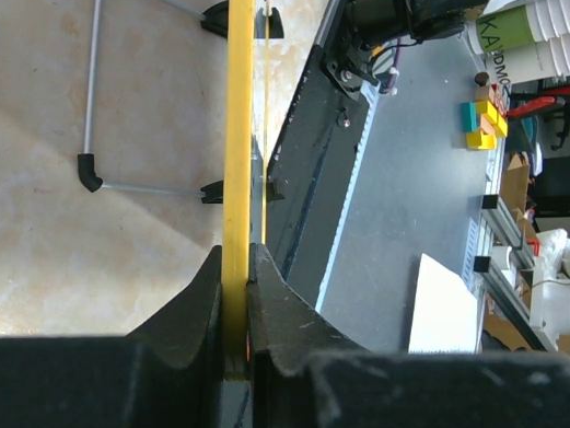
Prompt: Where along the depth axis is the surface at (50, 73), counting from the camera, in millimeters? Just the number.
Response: 280

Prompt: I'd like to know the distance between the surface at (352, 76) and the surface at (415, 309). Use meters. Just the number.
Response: 0.315

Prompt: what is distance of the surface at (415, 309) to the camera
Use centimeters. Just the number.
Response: 64.8

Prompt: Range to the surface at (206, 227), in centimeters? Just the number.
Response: 37.7

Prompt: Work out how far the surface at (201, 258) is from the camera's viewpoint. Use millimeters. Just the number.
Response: 373

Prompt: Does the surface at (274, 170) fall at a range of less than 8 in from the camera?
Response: Nope

